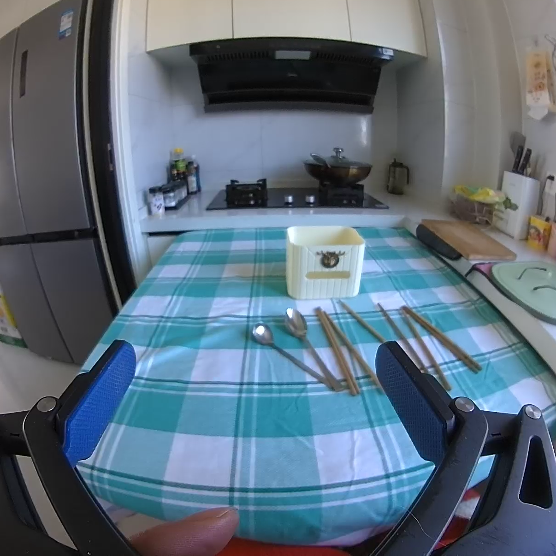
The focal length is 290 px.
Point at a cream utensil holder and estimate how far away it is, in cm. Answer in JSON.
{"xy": [325, 259], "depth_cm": 56.2}
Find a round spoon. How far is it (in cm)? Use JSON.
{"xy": [297, 326], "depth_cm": 49.9}
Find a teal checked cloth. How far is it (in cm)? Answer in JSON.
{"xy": [217, 421], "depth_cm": 33.2}
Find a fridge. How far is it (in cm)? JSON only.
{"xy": [27, 124], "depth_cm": 80.1}
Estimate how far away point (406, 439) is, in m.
0.273
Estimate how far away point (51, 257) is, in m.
1.045
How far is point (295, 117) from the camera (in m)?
1.376
